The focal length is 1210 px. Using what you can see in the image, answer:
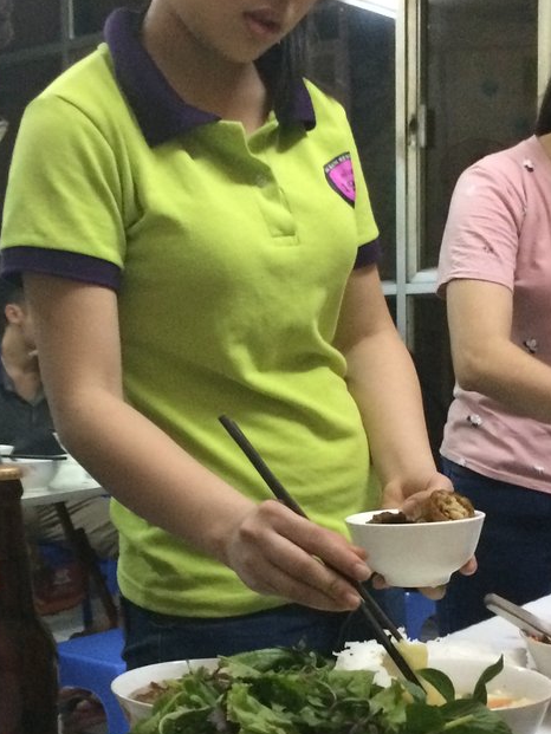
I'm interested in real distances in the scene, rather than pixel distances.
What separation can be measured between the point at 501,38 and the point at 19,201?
11.9 ft

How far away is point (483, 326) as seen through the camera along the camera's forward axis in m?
2.00

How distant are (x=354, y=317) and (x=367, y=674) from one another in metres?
0.77

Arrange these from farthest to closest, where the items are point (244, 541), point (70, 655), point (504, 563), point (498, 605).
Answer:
point (70, 655), point (504, 563), point (498, 605), point (244, 541)

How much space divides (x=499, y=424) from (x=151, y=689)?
3.92 feet

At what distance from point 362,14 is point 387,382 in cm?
371

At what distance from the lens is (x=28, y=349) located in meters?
4.39

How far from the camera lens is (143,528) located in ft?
4.73

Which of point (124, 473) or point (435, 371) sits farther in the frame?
point (435, 371)

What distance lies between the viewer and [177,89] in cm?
145

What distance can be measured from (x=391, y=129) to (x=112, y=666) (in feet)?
9.27

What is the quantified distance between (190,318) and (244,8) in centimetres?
35

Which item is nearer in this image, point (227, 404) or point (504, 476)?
point (227, 404)

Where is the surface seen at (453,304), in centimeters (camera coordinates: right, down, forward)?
(29, -10, 205)

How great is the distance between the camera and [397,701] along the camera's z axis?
89 centimetres

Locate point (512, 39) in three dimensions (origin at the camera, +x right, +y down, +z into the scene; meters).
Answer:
(0.86, -1.20, 4.60)

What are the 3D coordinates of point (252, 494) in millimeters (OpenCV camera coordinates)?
(-28, 153, 1445)

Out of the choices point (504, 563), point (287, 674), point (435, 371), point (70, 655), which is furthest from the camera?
point (435, 371)

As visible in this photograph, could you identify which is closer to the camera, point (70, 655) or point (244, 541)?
point (244, 541)

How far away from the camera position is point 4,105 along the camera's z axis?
6444 millimetres

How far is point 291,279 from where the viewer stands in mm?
1435

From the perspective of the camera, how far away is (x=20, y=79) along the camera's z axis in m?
6.44

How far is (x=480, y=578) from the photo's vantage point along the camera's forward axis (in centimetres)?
213
